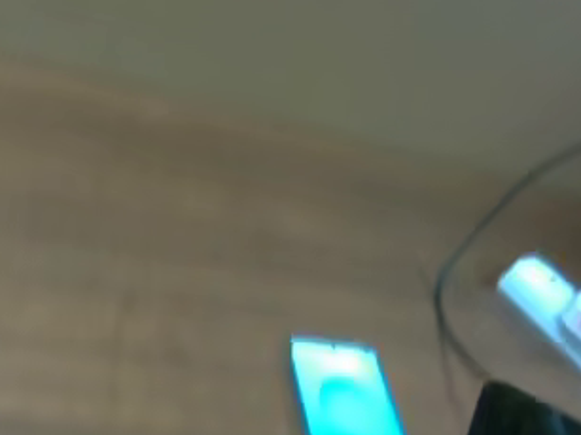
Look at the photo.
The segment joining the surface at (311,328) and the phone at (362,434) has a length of 3.4 in.
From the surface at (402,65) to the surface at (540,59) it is 5.8 in.
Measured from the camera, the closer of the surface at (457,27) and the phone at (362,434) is the phone at (362,434).
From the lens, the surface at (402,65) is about 26.6 in away.
